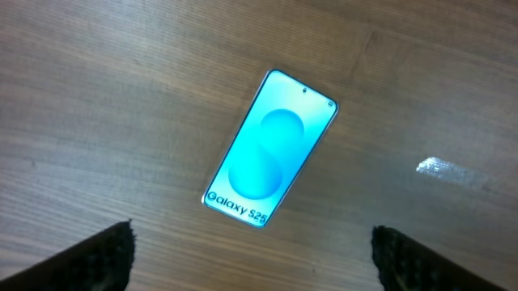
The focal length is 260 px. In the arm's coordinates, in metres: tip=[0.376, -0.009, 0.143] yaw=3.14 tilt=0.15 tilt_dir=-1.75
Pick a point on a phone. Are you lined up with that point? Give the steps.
Phone: pixel (269, 148)
Going straight down, the gripper lands at: (254, 133)
Offset right in the image ~ 0.015 m
Offset up in the image ~ -0.014 m
Image right, in the arm's axes = (cos(yaw), sin(yaw)) = (cos(3.14), sin(3.14)) = (-1.000, 0.002)
Image up, in the arm's axes = (-sin(yaw), cos(yaw)) = (-0.002, -1.000)
Move = offset right * image right + offset up * image up = 0.015 * (-1.000, 0.002) + (-0.014) * (-0.002, -1.000) = (-0.015, 0.014) m
Target = tip + move = (0.376, -0.009) + (-0.015, 0.014) = (0.361, 0.005) m
Distance to move = sqrt((-0.015)**2 + 0.014**2) = 0.021 m
Lined up (within 0.02 m)? 0.021 >= 0.02, so no
